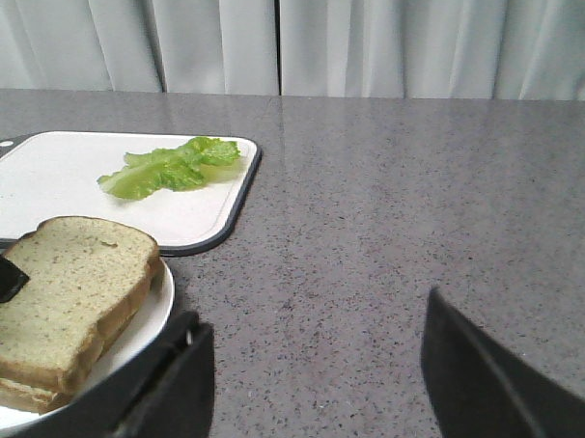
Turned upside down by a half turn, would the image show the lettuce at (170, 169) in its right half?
Yes.

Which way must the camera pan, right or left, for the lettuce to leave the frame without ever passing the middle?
Right.

